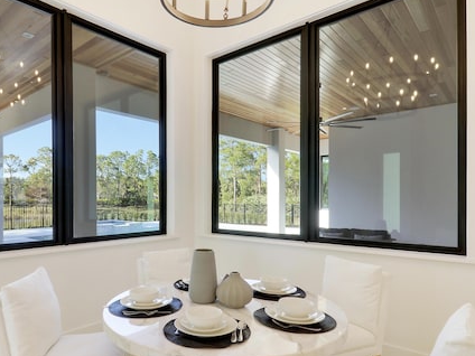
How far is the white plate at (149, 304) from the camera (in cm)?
165.5
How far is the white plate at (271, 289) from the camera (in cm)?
188.3
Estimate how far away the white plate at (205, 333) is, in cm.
135.4
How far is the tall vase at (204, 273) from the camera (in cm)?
170.1
